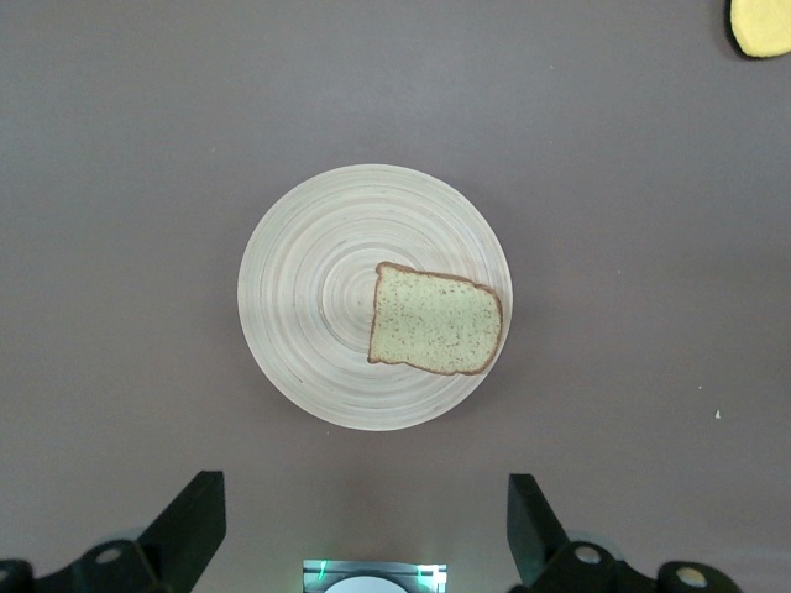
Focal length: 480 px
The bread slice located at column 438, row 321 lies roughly 35.8 cm from the fingertips.
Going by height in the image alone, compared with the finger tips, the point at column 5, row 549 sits lower.
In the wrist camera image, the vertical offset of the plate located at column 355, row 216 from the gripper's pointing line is 12.2 cm up.
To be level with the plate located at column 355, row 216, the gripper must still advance 36.1 cm.
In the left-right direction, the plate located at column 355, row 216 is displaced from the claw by 3.7 cm to the left.
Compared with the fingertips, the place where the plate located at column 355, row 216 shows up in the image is higher.
